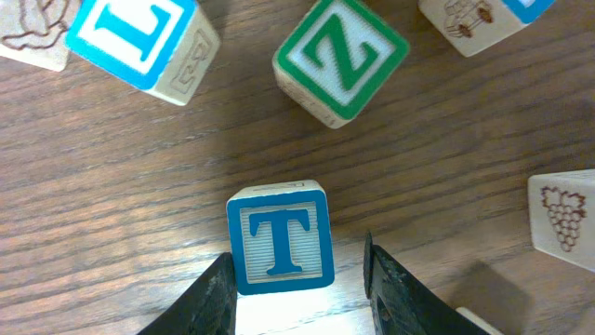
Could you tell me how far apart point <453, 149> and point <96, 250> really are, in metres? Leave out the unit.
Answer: 0.148
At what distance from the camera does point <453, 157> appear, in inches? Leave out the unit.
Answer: 4.7
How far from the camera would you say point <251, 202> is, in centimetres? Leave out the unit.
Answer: 8.8
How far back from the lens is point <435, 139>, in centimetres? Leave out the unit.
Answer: 11.9
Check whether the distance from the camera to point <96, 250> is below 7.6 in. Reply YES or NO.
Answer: YES.
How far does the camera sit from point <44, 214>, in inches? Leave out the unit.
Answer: 4.7
